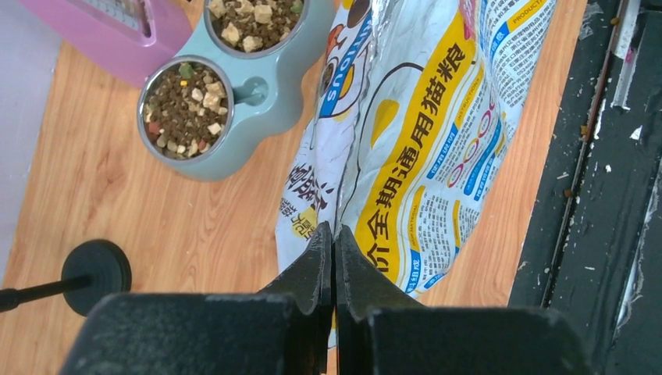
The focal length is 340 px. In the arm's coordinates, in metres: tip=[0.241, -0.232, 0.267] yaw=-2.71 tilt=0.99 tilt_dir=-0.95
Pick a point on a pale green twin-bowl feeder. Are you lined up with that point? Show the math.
Pale green twin-bowl feeder: pixel (263, 74)
Where the gripper would land if it went straight down: (394, 220)
Gap right in the image ≈ -0.141 m
Gap up in the image ≈ 0.163 m
Image right, in the arm's axes = (cos(yaw), sin(yaw)) = (cos(-2.71), sin(-2.71)) = (-0.908, -0.418)
Image up, in the arm's axes = (-sin(yaw), cos(yaw)) = (0.418, -0.908)
Move = gap right * image right + gap up * image up = -0.141 * (-0.908, -0.418) + 0.163 * (0.418, -0.908) = (0.196, -0.089) m
Target = tip + move = (0.241, -0.232) + (0.196, -0.089) = (0.437, -0.321) m
Distance to move = sqrt(0.196^2 + (-0.089)^2) = 0.215 m
Lined up (within 0.02 m)? 0.215 >= 0.02, so no
